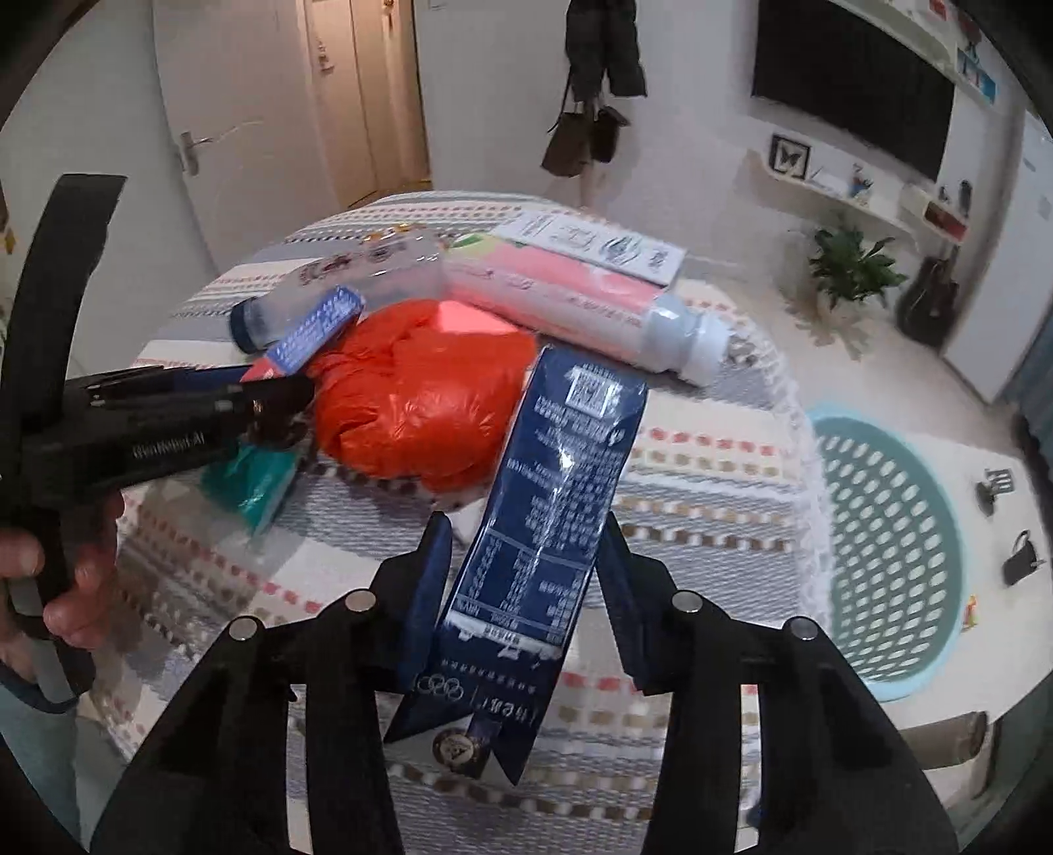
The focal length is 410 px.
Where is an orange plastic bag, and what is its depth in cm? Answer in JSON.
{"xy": [411, 399], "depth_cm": 13.5}
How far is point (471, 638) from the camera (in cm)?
8.4
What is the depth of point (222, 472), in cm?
15.1
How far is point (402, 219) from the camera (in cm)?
35.1
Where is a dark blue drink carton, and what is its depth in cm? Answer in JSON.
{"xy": [484, 690], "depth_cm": 7.8}
